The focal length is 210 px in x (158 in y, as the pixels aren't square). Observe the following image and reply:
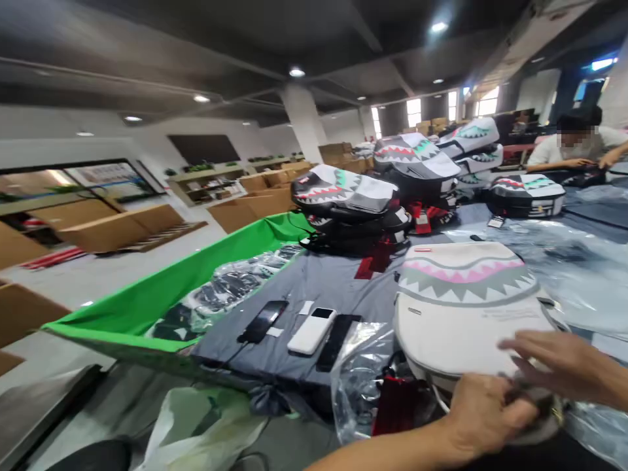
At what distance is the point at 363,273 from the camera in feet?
2.48

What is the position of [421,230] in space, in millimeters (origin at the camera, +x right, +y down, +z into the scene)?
(517, -33, 900)

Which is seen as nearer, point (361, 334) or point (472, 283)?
point (472, 283)

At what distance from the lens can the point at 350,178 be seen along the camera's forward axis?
96.0cm

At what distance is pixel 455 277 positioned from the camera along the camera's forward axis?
0.45 metres

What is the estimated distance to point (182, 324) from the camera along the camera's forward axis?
1.81 meters

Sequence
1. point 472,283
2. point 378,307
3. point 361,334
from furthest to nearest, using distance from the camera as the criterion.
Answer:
point 378,307 → point 361,334 → point 472,283

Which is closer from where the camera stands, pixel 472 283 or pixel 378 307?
pixel 472 283

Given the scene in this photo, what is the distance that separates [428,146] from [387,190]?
39.7 cm

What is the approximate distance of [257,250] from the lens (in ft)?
9.44

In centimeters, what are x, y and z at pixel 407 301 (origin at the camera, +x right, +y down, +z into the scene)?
(21.9, 21.1, 45.0)

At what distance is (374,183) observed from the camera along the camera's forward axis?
93.8 cm

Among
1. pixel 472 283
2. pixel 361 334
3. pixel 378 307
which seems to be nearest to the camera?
pixel 472 283

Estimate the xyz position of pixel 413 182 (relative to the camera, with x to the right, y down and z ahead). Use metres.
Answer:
(0.472, -0.345, 0.908)

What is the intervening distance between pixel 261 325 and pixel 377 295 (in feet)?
1.20

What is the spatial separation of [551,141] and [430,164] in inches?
50.34

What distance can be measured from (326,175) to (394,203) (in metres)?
0.39

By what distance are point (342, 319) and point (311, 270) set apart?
34.6 cm

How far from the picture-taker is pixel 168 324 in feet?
6.29

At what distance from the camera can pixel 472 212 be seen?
98.8cm

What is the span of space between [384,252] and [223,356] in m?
0.62

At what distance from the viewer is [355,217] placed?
2.840 feet
